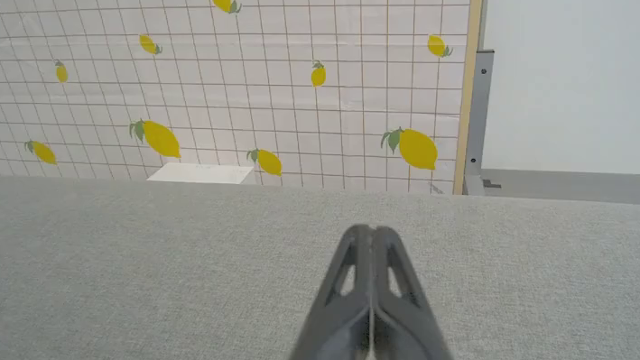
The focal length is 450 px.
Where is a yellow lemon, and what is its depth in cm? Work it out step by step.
Pixel: (416, 147)
Edge pixels: (390, 132), (434, 160)
Size in pixels = √((434 - 390)² + (160 - 132)²) = 52 px
Physical size ≈ 11.2 cm
Depth = focal length × physical size / size in pixels = 450 × 11.2 / 52 = 96.9 cm
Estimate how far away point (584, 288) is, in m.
0.313
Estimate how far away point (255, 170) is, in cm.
104.6
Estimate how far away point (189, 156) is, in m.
1.060
